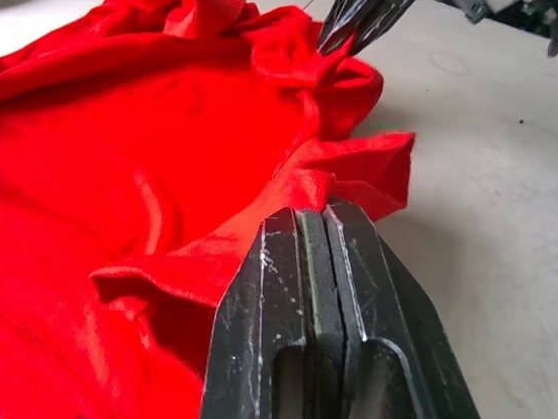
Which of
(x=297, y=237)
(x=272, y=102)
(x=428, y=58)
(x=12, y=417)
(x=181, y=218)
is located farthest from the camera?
(x=428, y=58)

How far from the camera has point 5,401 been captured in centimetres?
13.5

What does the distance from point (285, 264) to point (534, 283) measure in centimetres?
21.8

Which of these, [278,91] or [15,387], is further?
[278,91]

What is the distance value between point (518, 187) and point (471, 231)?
0.08m

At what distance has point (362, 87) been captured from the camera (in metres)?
0.25

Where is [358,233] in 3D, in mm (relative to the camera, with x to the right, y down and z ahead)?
(15, 4, 74)

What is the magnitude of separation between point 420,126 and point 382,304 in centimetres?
28.9

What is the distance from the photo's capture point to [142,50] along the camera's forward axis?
26.8 centimetres

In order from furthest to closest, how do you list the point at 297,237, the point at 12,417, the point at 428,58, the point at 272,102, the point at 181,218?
the point at 428,58, the point at 272,102, the point at 181,218, the point at 12,417, the point at 297,237

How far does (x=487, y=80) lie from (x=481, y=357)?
1.078 ft

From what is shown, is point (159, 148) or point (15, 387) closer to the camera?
point (15, 387)

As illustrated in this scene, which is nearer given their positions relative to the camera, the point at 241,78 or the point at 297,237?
the point at 297,237

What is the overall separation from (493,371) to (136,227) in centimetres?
18.0

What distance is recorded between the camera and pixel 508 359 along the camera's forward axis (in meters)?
0.19

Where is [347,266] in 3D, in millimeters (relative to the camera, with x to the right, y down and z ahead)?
(11, 9, 67)

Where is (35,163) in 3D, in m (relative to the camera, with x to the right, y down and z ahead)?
(-0.131, -0.024, 0.208)

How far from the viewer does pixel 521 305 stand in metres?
0.22

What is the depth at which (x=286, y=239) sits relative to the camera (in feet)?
0.24

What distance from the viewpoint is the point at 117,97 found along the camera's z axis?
25.4 centimetres

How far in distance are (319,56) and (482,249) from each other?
0.16 m

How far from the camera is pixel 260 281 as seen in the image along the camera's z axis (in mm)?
65

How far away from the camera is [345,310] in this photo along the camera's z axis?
0.06 m
